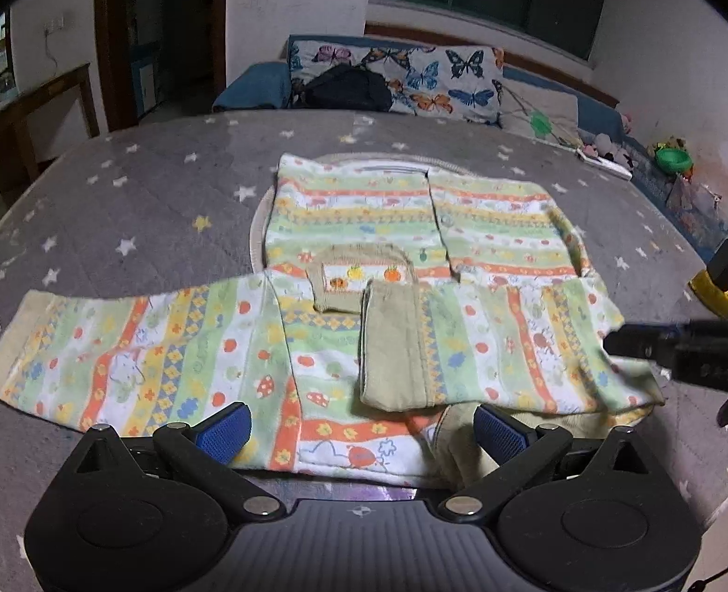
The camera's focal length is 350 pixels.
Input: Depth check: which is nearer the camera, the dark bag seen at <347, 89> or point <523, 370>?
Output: Point <523, 370>
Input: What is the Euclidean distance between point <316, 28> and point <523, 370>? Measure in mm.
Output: 2057 mm
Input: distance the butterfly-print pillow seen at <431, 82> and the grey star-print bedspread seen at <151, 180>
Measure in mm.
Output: 1684 mm
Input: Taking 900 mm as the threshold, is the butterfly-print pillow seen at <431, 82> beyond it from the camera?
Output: Yes
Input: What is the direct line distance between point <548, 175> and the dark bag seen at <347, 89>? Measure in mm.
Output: 1172 mm
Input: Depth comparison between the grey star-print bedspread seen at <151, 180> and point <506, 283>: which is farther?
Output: The grey star-print bedspread seen at <151, 180>
